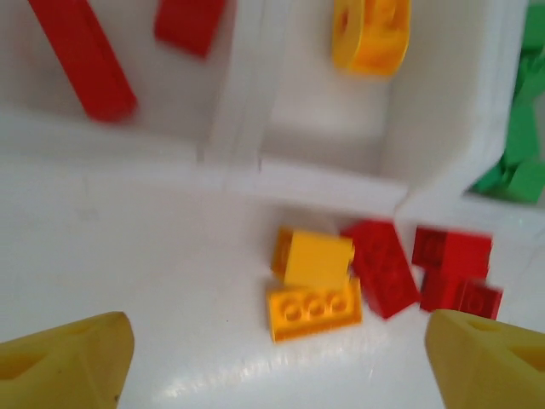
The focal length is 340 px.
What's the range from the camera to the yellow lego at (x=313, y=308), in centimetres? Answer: 22.3cm
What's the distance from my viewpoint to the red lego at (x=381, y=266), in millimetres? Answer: 221mm
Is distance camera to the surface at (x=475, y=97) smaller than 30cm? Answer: yes
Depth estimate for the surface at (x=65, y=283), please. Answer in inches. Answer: 7.6in
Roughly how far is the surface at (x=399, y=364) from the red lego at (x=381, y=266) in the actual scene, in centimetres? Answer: 9.0cm
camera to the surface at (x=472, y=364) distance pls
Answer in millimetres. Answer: 73mm
